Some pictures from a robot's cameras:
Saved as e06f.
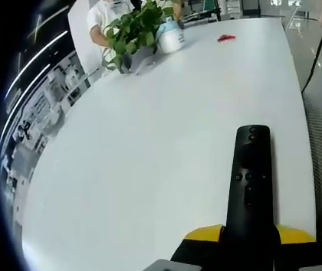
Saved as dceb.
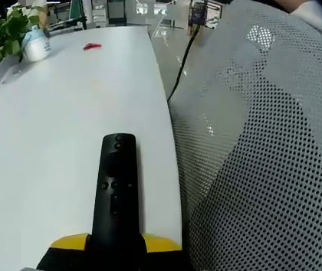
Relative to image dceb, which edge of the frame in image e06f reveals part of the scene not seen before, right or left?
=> left
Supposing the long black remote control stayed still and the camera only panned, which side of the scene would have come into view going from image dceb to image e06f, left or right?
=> left
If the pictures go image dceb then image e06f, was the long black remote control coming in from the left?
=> yes
